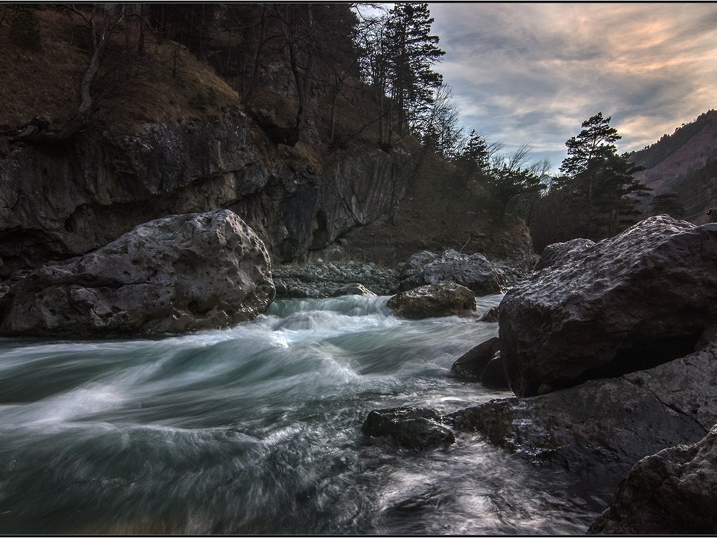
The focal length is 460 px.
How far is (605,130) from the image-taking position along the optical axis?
3076 cm

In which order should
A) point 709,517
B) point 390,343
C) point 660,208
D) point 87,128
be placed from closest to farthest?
point 709,517
point 390,343
point 87,128
point 660,208

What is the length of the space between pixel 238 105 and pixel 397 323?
12.6m

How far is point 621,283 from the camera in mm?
3886

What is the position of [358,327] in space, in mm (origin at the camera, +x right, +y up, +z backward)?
(-6, -1332, -10341)

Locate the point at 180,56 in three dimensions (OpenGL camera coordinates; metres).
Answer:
(-7.76, 9.28, -19.69)

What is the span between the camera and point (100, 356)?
703cm

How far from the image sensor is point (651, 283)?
3836mm

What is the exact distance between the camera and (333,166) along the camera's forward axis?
914 inches

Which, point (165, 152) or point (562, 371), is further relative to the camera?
point (165, 152)

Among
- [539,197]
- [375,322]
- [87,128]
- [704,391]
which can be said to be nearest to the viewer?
[704,391]

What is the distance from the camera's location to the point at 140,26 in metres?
20.2

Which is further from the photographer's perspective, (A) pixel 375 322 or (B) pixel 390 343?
(A) pixel 375 322

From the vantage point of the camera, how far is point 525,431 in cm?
363

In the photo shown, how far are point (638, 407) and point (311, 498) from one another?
99.0 inches

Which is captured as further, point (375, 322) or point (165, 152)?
point (165, 152)

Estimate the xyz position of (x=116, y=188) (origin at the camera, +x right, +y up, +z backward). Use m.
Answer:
(-7.89, 2.61, -14.61)

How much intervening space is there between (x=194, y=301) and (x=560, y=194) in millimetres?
30415

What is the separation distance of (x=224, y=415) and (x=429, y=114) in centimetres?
3030

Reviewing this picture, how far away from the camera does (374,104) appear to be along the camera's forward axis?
31632 millimetres

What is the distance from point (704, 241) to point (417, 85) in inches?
1146

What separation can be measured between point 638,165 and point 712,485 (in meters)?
31.3

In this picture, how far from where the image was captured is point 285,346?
7818mm
